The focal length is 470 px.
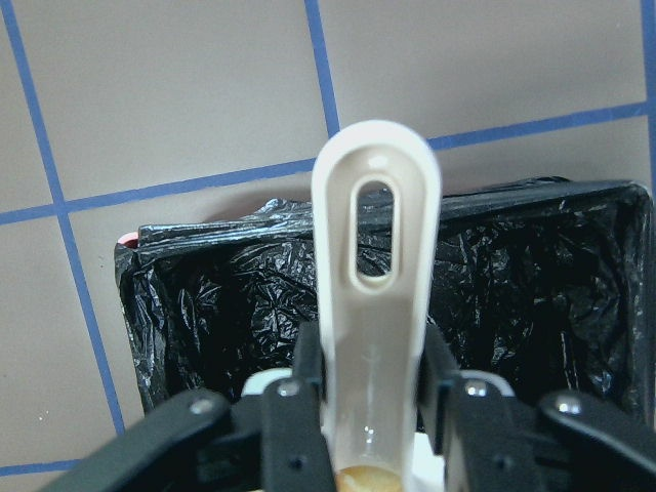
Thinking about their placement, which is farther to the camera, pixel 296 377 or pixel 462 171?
pixel 462 171

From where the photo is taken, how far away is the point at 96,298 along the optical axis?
405 millimetres

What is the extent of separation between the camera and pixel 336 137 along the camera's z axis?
121mm

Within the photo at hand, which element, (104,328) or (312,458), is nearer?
(312,458)

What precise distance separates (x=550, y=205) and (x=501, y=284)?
0.295ft

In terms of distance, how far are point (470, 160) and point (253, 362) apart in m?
0.235

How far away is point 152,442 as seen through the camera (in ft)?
0.292

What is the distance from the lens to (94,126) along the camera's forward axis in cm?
38.1

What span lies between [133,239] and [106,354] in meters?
0.176

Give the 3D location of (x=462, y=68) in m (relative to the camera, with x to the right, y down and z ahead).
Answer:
(0.097, -0.132, 0.353)

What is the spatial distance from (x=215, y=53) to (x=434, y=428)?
13.13 inches

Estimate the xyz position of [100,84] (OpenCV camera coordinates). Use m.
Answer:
(-0.184, -0.127, 0.376)

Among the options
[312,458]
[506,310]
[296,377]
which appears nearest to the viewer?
[312,458]

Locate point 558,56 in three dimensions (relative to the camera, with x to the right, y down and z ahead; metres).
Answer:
(0.165, -0.138, 0.346)

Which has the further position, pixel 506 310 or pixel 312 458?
pixel 506 310

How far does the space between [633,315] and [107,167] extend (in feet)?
1.301

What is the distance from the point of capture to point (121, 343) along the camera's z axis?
16.17 inches

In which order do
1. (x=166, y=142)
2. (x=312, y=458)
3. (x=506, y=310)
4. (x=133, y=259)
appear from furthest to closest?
1. (x=166, y=142)
2. (x=506, y=310)
3. (x=133, y=259)
4. (x=312, y=458)

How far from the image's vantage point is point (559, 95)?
0.351 m

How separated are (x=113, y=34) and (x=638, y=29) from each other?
0.392m

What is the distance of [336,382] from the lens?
149mm

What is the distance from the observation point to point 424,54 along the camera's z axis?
354 millimetres

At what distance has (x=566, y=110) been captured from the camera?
1.155 feet
